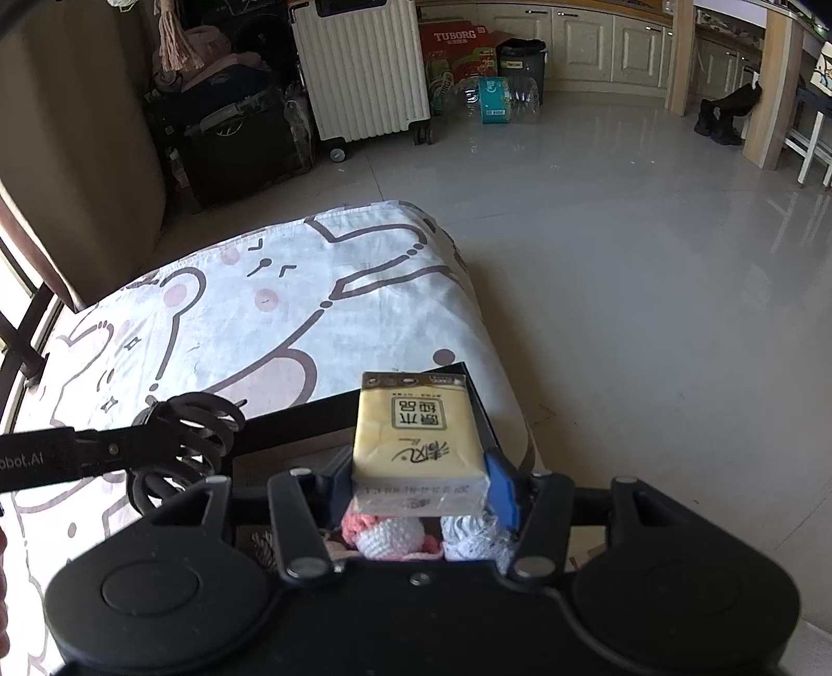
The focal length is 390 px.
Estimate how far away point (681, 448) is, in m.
0.437
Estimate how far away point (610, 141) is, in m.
1.039
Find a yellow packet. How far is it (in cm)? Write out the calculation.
Pixel: (417, 451)
Edge pixels: (354, 443), (480, 445)
Span in the image = √((480 − 354)² + (445 − 443)²) = 126 px
Actual span ≈ 4.5 cm
Depth = focal length × actual span ÷ span in the image = 390 × 4.5 ÷ 126 = 13.9 cm
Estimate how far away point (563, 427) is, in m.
0.485
